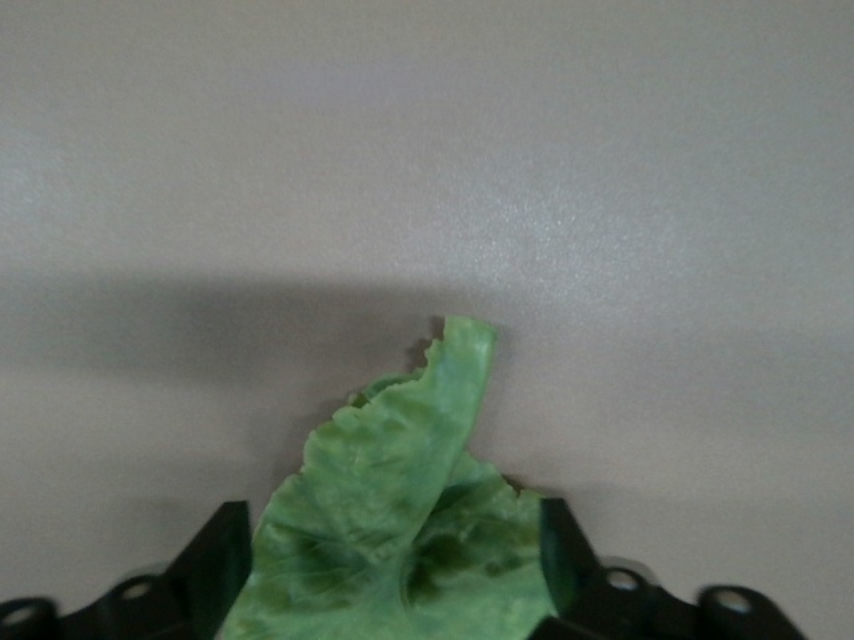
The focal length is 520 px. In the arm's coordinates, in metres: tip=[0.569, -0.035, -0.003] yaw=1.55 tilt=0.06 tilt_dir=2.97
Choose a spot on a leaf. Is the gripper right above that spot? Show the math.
Leaf: at (402, 519)
Spot straight below the gripper: (396, 509)
Gap right in the picture ≈ 0.002 m
Gap up in the picture ≈ 0.003 m
Picture right, in the arm's axes = (cos(yaw), sin(yaw)) = (cos(1.55), sin(1.55)) = (0.021, 1.000)
Picture up, in the arm's axes = (-sin(yaw), cos(yaw)) = (-1.000, 0.021)
Move = gap right · picture right + gap up · picture up = 0.002 · (0.021, 1.000) + 0.003 · (-1.000, 0.021) = (-0.003, 0.002) m
Target = tip + move = (0.569, -0.035) + (-0.003, 0.002) = (0.566, -0.033) m
Distance to move = √((-0.003)² + 0.002²) = 0.004 m
Lined up (within 0.02 m)? 0.004 < 0.02, so yes
